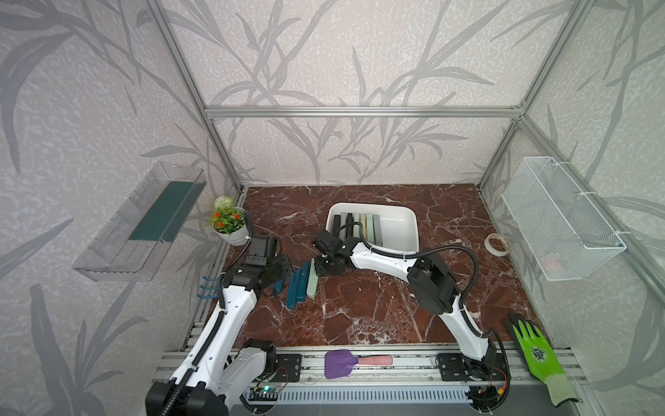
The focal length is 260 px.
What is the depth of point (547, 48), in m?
0.815
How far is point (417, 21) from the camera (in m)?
0.764
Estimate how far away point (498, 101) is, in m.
0.953
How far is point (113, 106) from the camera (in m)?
0.618
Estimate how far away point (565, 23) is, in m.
0.757
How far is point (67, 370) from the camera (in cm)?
52.0
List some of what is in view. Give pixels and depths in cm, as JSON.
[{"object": "green white work glove", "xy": [542, 362], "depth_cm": 75.1}, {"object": "white wire mesh basket", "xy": [576, 245], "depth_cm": 61.8}, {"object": "purple pink spatula", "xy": [338, 363], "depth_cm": 74.7}, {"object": "dark teal folded pliers", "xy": [296, 278], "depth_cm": 91.2}]
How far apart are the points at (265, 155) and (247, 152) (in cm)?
7.9
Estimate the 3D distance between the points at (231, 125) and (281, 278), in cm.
66.8
